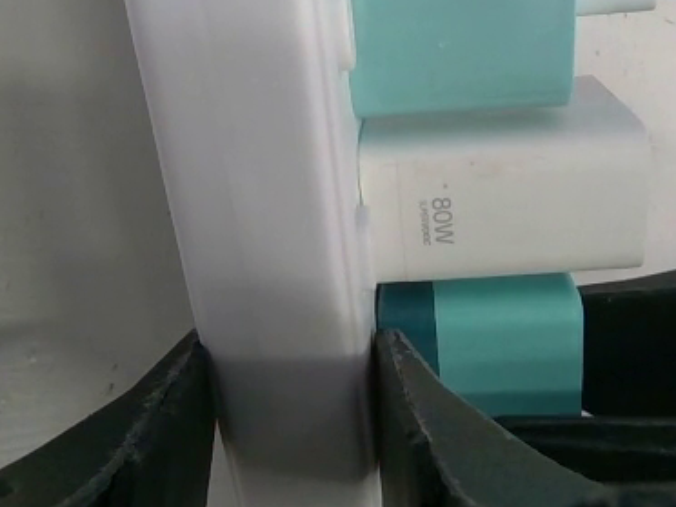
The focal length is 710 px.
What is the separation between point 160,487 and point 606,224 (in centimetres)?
9.4

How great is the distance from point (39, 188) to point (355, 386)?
0.259 ft

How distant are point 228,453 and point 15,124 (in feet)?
0.258

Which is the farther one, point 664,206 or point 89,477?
point 664,206

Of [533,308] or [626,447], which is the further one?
[533,308]

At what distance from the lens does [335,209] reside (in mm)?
118

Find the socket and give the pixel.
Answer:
[237, 53]

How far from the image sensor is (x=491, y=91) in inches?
5.17

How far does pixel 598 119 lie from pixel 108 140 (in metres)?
0.105

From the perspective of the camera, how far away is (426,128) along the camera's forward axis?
0.453 feet

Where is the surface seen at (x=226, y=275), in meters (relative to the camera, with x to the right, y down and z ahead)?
(-0.019, 0.004, 0.121)

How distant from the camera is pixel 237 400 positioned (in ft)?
0.426

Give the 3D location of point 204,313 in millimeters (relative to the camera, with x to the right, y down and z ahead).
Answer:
(-23, 10, 124)

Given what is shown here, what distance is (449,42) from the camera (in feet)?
0.417

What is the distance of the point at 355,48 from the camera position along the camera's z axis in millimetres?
125

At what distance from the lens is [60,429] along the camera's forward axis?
0.167 metres

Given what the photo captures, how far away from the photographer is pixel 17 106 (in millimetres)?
142

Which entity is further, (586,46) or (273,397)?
(586,46)
